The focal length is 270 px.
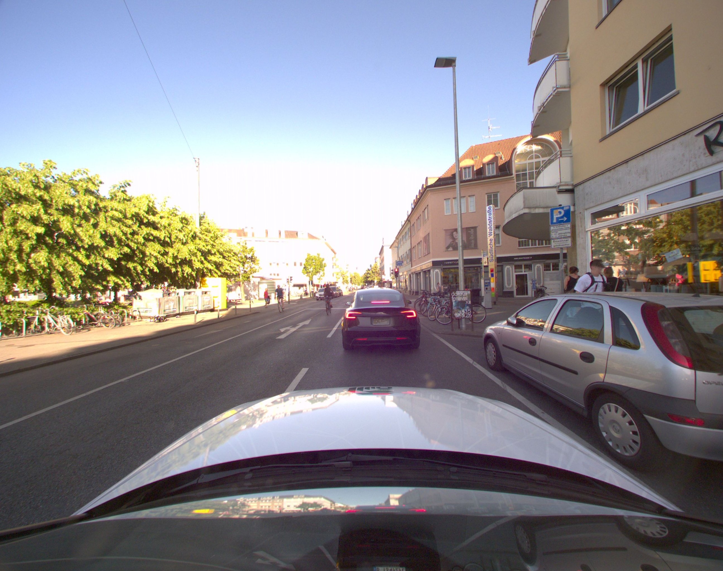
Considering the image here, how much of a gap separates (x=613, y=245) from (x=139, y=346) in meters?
14.9

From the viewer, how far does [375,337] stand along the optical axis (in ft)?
18.9

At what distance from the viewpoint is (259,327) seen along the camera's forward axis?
1096 centimetres

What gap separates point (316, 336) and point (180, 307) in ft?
39.1

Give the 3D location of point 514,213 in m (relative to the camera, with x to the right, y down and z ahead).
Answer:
(5.05, -2.37, 9.22)

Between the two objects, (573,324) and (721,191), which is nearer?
(573,324)

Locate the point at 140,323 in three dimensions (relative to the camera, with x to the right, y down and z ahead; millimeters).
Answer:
(-10990, 1918, 13152)

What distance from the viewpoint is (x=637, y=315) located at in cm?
231

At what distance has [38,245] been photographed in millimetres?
10301

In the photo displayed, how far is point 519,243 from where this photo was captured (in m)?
24.7

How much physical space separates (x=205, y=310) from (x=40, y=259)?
8.70 m

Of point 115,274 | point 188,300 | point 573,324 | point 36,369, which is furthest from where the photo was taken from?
point 188,300

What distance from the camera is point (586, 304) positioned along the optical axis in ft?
9.49

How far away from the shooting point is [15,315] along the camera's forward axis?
31.8 ft

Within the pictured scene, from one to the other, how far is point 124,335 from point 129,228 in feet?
20.7

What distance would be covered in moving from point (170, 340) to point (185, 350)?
2.76 meters

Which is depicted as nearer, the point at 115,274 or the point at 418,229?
the point at 115,274

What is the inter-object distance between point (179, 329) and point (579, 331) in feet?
44.4

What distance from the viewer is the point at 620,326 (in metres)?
2.42

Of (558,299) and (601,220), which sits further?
(601,220)

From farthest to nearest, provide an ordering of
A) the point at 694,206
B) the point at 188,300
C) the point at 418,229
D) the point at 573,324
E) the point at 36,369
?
the point at 418,229 → the point at 188,300 → the point at 36,369 → the point at 694,206 → the point at 573,324

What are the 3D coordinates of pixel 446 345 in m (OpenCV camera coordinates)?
(1.97, 1.49, 6.64)

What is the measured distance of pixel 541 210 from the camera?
343 inches
